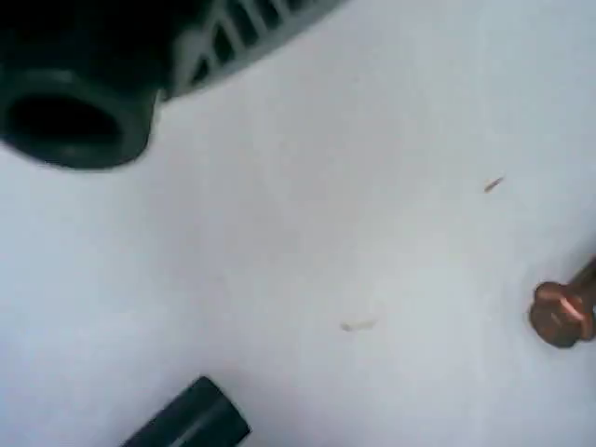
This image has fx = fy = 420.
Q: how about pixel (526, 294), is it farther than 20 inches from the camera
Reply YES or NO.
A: NO
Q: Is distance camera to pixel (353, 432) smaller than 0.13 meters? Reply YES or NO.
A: NO
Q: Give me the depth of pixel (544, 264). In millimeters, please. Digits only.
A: 206
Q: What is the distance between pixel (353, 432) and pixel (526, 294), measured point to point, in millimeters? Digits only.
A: 111
